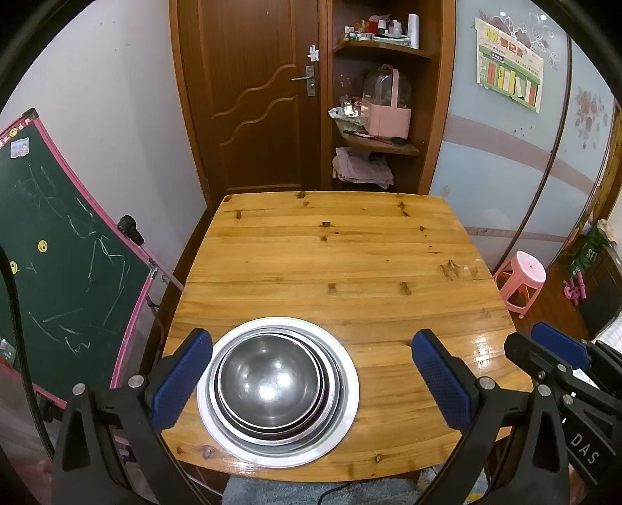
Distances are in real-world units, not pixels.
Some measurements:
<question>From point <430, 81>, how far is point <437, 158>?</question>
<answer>Roughly 30.9 cm.</answer>
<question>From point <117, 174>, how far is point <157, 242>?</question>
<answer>Roughly 44.7 cm.</answer>
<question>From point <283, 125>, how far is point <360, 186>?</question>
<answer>Roughly 61.4 cm.</answer>
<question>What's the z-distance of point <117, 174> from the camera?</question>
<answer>Roughly 71.3 cm.</answer>
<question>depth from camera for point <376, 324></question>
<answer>Roughly 37.6 cm.</answer>
